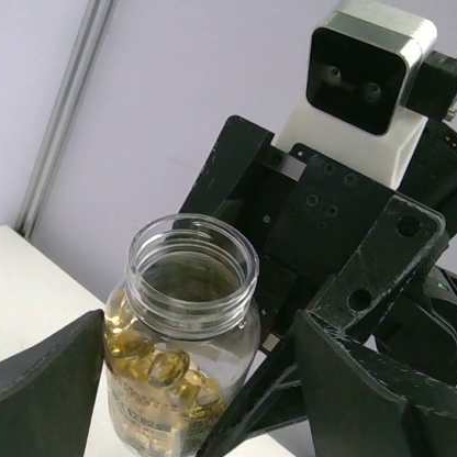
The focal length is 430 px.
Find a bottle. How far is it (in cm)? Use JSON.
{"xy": [182, 318], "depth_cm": 11.3}
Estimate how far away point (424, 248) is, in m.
0.158
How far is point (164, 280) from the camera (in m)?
0.128
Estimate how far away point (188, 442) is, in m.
0.139
